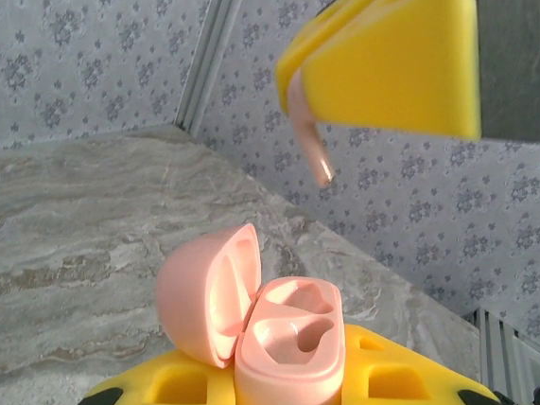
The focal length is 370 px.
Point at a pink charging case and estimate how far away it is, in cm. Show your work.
Location: (279, 329)
Endpoints: (165, 331), (343, 331)
Apparent size = 343 - 165 = 178 px
Real size: about 3.5 cm
Distance from the camera = focal length * real size / apparent size = 370 * 3.5 / 178 = 7.3 cm
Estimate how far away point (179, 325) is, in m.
0.064
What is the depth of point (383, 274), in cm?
65.3
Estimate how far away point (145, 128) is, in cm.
74.7
